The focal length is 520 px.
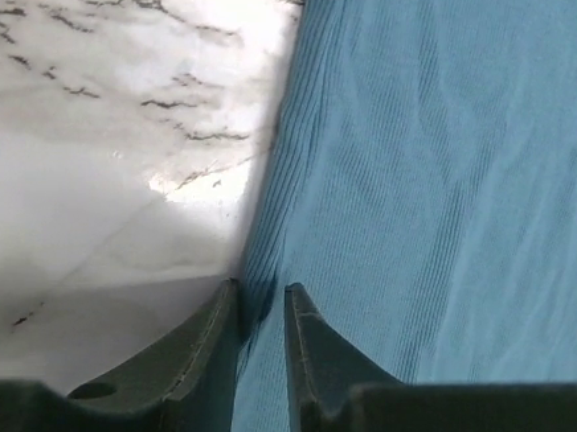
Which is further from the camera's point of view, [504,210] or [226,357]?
[504,210]

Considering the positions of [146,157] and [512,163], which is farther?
[512,163]

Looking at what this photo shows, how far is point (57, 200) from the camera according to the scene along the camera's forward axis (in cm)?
11.8

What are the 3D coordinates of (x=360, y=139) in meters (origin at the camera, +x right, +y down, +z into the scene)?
(0.022, -0.023, 0.158)

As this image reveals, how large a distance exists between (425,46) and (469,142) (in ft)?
0.14

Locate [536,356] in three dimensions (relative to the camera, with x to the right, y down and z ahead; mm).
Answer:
(128, 72, 264)

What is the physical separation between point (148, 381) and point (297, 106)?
0.09m

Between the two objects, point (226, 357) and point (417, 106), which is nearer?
point (226, 357)

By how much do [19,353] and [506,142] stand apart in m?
0.18

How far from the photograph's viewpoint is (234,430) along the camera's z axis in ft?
0.54

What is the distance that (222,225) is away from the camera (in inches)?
5.64

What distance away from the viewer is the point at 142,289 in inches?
5.35

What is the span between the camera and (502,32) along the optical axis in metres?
0.18

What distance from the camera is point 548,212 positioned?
0.753 ft

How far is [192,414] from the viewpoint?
77 millimetres

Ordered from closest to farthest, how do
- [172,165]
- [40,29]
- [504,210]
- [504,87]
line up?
1. [40,29]
2. [172,165]
3. [504,87]
4. [504,210]

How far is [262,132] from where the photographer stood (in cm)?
14.1

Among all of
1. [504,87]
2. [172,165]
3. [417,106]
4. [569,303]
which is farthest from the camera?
[569,303]

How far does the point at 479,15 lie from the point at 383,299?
0.10 metres

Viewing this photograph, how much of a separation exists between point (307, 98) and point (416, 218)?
0.216 ft

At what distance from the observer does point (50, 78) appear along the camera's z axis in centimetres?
11.0

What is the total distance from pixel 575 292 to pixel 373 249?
153 millimetres

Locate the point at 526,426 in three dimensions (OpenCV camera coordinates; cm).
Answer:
(1.5, 1.3, 3.2)
